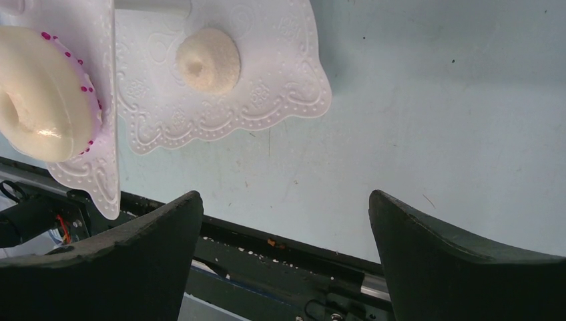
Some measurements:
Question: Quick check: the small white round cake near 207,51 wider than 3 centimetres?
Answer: yes

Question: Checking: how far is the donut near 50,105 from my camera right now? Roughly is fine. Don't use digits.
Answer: thirteen centimetres

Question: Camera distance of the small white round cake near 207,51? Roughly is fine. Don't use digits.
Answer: twenty-four centimetres

